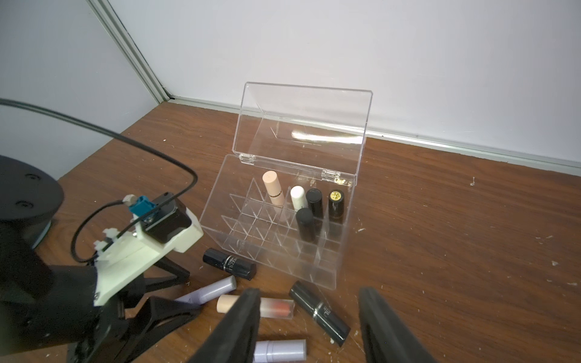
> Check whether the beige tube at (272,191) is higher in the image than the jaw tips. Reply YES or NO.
YES
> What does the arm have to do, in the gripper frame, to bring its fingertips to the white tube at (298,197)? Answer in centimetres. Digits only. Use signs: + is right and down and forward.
(-0.3, 4.8, 16.7)
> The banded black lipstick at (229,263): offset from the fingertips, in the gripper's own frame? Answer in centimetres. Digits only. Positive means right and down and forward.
(-10.0, 13.7, 14.4)
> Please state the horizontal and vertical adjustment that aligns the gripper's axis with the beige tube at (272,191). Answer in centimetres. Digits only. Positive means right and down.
(-3.8, 4.7)
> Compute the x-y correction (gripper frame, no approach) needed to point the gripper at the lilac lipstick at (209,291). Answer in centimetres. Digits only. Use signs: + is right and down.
(-11.9, 15.0)
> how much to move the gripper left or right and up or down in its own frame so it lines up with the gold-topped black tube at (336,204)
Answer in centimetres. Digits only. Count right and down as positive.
(4.4, 4.9)
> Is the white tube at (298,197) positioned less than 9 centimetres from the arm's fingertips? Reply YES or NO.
NO
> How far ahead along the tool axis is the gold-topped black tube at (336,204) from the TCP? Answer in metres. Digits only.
0.151
